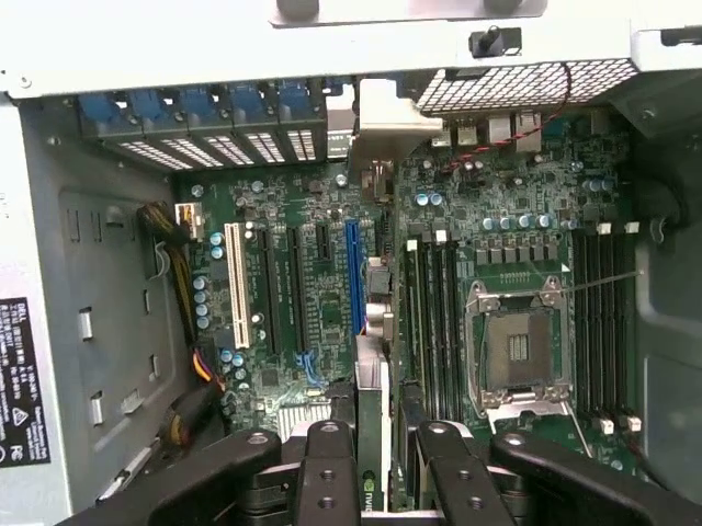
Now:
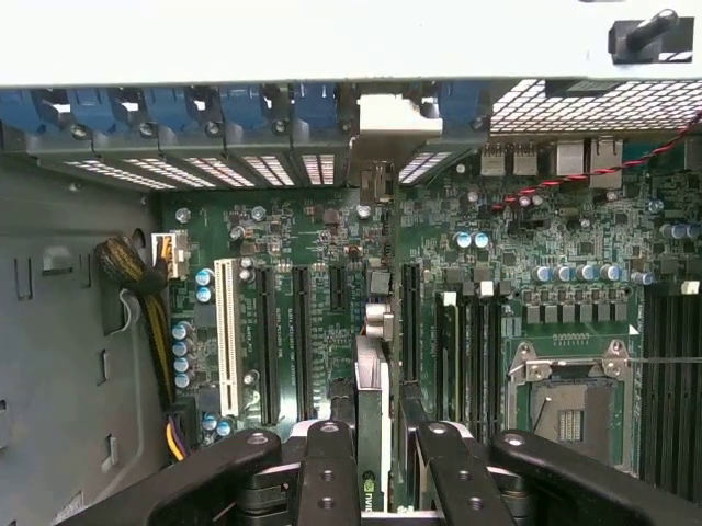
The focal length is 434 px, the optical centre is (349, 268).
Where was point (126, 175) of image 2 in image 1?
[158, 156]
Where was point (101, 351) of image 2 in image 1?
[143, 290]
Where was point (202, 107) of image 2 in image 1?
[217, 100]
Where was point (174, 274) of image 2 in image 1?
[194, 235]
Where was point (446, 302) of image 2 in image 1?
[409, 248]
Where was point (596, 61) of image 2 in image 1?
[461, 57]
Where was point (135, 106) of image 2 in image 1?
[170, 101]
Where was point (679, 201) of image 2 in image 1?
[596, 161]
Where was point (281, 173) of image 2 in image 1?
[273, 149]
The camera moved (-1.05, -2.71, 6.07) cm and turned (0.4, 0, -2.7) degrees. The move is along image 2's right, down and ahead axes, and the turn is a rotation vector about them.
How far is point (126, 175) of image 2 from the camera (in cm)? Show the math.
Match in image 1: (158, 156)
Lens distortion: small
Without the rotation = (158, 156) rotated by (-0.4, 0, 2.7) degrees = (164, 150)
Parallax in x = 164 − 126 = 38 px
Pixels from centre = 164 − 349 = -185 px
Depth = (focal length × move right − pixels from centre × move ahead) / parallax = (434 × (-1.05) − (-185) × 6.07) / 38 = (-455.7 − (-1122.95)) / 38 = 667.25 / 38 = 17.6 cm
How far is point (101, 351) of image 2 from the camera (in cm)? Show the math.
Match in image 1: (143, 290)
Lens distortion: small
Without the rotation = (143, 290) rotated by (-0.4, 0, 2.7) degrees = (142, 283)
Parallax in y = 283 − 351 = -68 px
Pixels from centre = 283 − 268 = 15 px
Depth = (focal length × move down − pixels from centre × move ahead) / parallax = (434 × (-2.71) − 15 × 6.07) / (-68) = (-1176.14 − 91.05) / (-68) = -1267.19 / (-68) = 18.6 cm
